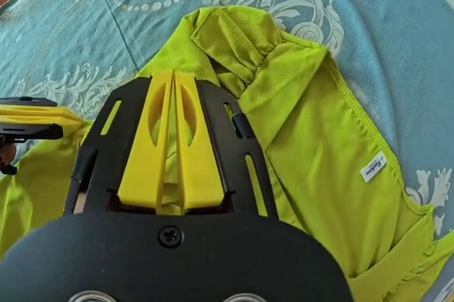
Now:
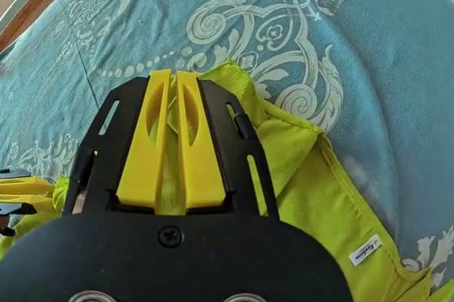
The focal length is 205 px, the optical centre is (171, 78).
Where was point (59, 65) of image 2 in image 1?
[78, 5]
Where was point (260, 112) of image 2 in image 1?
[276, 36]
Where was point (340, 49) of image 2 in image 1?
[341, 1]
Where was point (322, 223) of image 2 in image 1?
[333, 135]
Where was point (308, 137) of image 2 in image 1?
[318, 53]
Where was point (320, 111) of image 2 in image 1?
[326, 43]
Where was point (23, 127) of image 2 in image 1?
[32, 64]
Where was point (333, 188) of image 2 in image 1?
[341, 103]
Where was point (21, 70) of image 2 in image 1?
[33, 13]
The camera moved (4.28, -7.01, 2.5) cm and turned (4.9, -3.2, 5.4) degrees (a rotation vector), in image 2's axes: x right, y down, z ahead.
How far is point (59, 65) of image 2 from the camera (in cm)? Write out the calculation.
Same point in image 1: (78, 5)
Lens distortion: too large to triangulate
Estimated depth ≈ 36.3 cm
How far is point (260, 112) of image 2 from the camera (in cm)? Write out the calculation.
Same point in image 1: (276, 36)
Lens distortion: too large to triangulate
Estimated depth ≈ 17.2 cm
